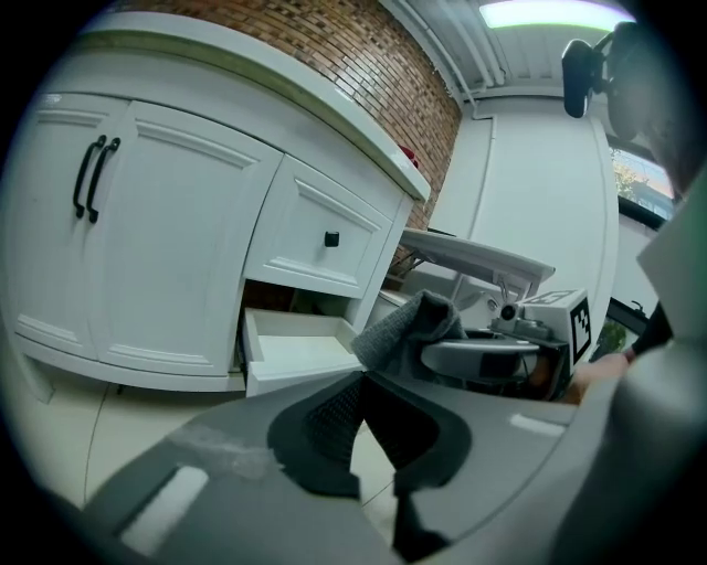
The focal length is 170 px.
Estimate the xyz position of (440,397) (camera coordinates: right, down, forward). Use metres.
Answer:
(0.036, 0.049, 0.060)

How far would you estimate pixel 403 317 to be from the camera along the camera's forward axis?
0.119m

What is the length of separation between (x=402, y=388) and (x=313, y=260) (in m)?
0.297

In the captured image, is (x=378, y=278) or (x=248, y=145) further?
(x=378, y=278)

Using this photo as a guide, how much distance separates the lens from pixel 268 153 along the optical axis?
0.208 metres

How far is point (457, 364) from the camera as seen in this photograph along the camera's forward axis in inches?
4.31

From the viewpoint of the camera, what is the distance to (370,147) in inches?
11.06

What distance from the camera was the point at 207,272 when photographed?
0.710 feet

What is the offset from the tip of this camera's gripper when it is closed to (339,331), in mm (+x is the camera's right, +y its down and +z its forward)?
(-57, 74, 341)

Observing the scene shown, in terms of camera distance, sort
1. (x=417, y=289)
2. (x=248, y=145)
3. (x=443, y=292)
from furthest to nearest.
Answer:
(x=417, y=289)
(x=443, y=292)
(x=248, y=145)

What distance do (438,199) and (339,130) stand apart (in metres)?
1.280

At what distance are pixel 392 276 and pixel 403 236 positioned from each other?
33.6cm

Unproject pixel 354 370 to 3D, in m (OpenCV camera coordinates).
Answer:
(-0.003, 0.088, 0.163)

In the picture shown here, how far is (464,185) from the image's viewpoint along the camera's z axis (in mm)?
1081

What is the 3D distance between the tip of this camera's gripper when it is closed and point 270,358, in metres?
0.258

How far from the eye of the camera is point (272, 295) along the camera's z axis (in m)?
0.734

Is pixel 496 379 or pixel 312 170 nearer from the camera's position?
pixel 496 379

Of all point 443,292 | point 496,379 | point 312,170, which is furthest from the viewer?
point 443,292

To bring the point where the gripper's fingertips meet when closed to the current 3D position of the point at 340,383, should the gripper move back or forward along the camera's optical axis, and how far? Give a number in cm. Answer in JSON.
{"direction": "back", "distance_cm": 2.3}

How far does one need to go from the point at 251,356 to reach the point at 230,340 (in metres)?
0.122

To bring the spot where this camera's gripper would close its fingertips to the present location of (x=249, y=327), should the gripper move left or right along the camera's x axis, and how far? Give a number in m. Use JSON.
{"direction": "left", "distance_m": 0.192}

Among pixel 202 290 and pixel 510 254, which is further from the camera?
pixel 510 254

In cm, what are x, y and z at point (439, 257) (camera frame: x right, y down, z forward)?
(43.8, -15.1, 83.4)

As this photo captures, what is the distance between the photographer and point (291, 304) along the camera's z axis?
778mm

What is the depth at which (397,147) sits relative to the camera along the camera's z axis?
0.299 metres

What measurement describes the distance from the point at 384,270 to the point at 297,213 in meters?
0.274

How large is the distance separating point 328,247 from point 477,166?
5.065ft
